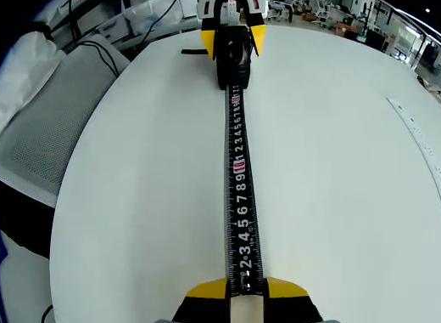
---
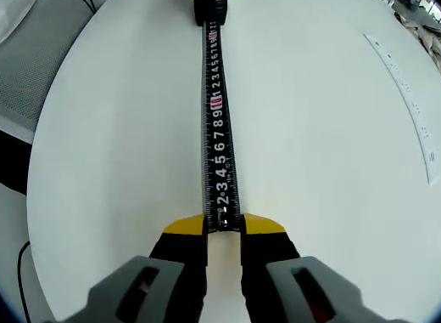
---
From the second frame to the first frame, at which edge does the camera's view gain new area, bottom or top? top
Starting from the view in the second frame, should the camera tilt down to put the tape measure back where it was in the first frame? no
